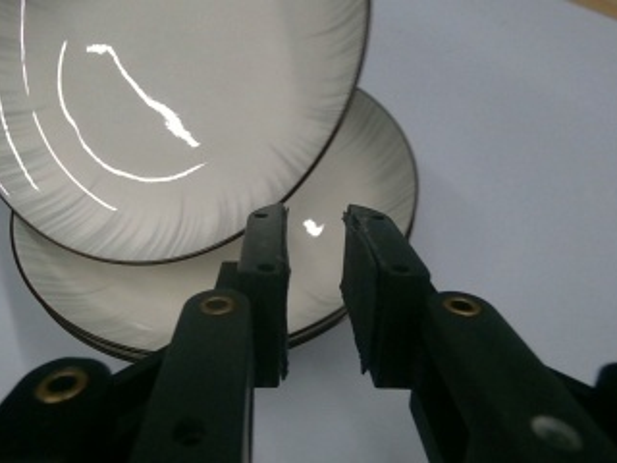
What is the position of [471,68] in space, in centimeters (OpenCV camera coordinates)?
(11.7, -11.8, 31.0)

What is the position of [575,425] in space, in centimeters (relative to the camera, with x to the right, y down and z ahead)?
(2.9, 2.1, 4.7)

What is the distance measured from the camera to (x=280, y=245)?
0.290ft

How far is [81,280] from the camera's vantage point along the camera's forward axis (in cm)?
17.2

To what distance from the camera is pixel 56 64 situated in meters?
0.19

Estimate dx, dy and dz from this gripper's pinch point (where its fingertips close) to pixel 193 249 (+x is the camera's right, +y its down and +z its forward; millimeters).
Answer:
(-48, 1, 55)

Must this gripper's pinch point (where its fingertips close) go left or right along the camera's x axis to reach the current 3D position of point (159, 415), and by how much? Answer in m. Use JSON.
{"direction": "left", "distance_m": 0.019}

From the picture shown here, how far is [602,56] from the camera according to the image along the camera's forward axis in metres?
0.32

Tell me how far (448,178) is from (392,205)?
68 millimetres

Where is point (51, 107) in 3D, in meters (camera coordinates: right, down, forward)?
(-0.119, -0.057, 0.185)

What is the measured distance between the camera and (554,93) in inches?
11.50

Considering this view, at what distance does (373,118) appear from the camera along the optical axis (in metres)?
0.21

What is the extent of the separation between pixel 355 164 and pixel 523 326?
10.6 cm

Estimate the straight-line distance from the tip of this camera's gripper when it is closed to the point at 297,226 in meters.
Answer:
0.10

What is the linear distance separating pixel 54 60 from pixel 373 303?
192 mm

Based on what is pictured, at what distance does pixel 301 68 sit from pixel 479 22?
10.00 inches

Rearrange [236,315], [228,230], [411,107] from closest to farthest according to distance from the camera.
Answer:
[236,315] < [228,230] < [411,107]

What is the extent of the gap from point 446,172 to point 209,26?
0.15 meters

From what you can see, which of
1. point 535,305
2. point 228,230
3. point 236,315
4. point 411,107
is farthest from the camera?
point 411,107

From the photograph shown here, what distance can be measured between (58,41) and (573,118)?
298 mm

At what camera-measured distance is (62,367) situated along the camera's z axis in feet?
0.20

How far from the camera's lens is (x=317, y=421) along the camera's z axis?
0.16 metres

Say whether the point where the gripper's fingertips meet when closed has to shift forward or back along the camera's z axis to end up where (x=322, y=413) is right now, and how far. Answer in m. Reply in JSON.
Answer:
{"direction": "forward", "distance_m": 0.048}

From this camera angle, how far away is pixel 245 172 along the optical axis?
0.577 ft

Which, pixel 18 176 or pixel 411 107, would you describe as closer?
pixel 18 176

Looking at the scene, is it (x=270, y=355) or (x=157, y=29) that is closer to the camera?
(x=270, y=355)
